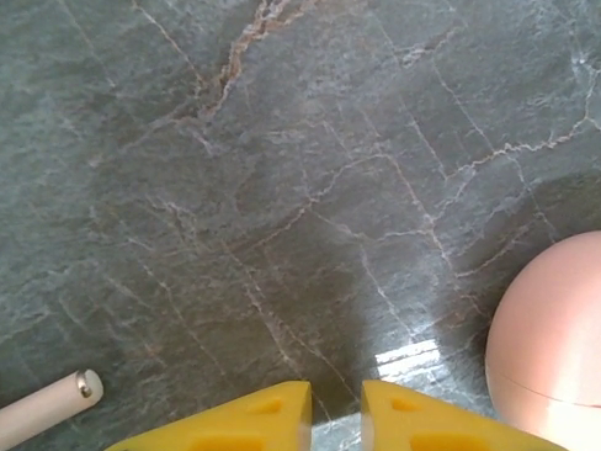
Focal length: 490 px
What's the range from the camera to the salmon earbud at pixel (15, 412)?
approx. 77 mm

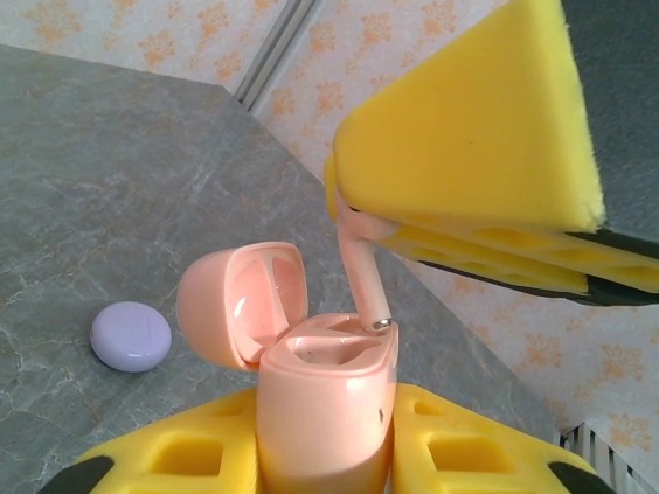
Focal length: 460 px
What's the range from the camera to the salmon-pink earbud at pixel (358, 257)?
approx. 89 mm

